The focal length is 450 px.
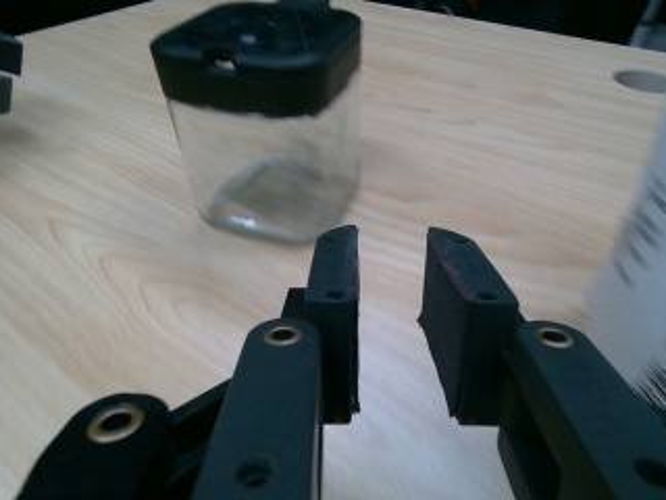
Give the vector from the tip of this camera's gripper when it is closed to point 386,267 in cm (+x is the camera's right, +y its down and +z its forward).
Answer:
(1.0, 0.2, 9.3)

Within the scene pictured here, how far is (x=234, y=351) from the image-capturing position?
0.174 meters

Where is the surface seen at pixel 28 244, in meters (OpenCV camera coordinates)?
(-0.148, -0.003, 0.226)

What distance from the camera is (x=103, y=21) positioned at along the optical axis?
19.89 inches

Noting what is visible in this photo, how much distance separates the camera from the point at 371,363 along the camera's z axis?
0.168 meters

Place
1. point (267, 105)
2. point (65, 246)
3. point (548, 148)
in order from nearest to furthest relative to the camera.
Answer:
1. point (267, 105)
2. point (65, 246)
3. point (548, 148)

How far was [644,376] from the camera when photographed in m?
0.115

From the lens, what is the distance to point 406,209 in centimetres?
23.7

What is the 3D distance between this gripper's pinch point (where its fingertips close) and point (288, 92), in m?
0.088

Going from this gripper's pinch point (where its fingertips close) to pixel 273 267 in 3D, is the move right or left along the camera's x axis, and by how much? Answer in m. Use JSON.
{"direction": "left", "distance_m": 0.041}

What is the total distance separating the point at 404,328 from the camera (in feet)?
0.586

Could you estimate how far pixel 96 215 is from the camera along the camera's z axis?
0.793ft

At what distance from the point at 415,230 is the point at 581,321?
85mm

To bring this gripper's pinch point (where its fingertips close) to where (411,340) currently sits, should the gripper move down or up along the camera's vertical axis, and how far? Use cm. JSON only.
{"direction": "down", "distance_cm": 2.9}

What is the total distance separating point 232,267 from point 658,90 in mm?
358

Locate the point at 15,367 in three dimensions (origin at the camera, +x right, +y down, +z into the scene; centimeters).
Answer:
(-11.7, 4.4, 17.3)

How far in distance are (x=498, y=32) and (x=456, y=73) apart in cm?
12.7

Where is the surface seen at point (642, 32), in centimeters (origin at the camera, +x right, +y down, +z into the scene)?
(91.9, -64.7, 128.9)

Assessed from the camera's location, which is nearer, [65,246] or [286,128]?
[286,128]

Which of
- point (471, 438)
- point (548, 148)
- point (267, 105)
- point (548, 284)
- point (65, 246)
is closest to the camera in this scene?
point (471, 438)

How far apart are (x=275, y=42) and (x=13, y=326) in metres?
0.154

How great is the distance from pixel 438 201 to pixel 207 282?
0.411 feet

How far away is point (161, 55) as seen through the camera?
0.171 meters

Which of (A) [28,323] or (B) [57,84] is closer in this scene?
(A) [28,323]

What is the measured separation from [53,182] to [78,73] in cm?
17.6

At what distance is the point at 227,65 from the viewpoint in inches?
6.61

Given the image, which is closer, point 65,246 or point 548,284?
point 548,284
